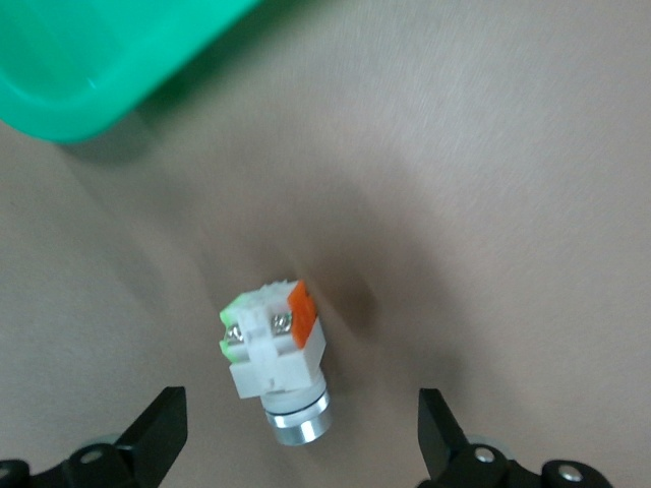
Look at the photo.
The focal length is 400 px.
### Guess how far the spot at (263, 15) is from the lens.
14.6 centimeters

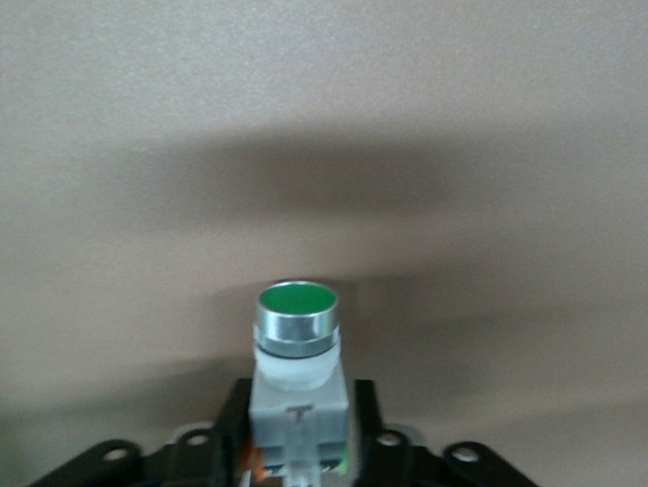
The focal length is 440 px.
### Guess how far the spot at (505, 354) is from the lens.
17.2 centimeters

